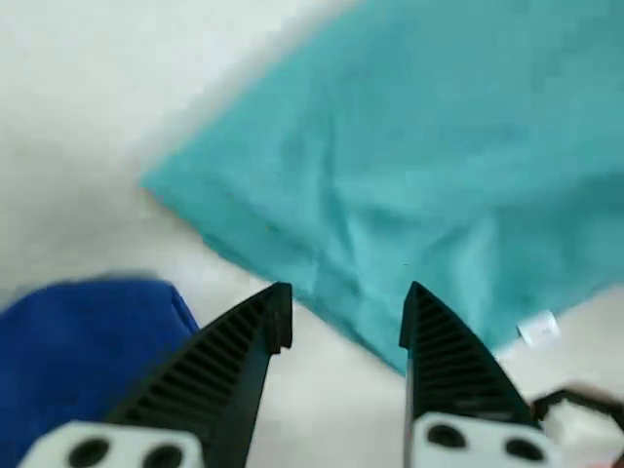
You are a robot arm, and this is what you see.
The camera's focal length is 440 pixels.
Q1. Compare the depth of the teal shirt at (x=439, y=175) and the small white tag at (x=538, y=331); which is closer to the camera? Answer in a sentence.
A1. I'd say the teal shirt.

Q2. Could you tell me how far apart the teal shirt at (x=439, y=175) and the spot at (x=598, y=164) really are? Round it. Answer in a sentence.
A2. The distance is about 0.06m.

Q3. What is the distance between the camera and the spot at (x=237, y=325)? Round it. Tell me briefly.
A3. 0.11m, roughly.

